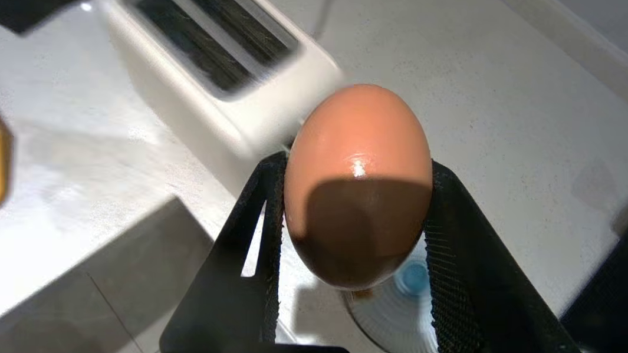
- depth to the egg at x=358, y=184: 0.103 m
- point-to-point distance the spot at x=441, y=221–the egg at x=358, y=184: 0.025 m
- the spot at x=312, y=29 distance from viewpoint: 0.517 m
- the spot at x=594, y=75 to the spot at x=556, y=343 depth separation: 0.460 m
- spatial distance the spot at x=470, y=302 to the spot at x=130, y=59: 0.368 m
- extra depth of the spot at x=594, y=158 over the spot at x=130, y=59: 0.121 m
- depth reading for the spot at x=441, y=221: 0.102 m
- the spot at x=470, y=302 depth estimate: 0.075 m
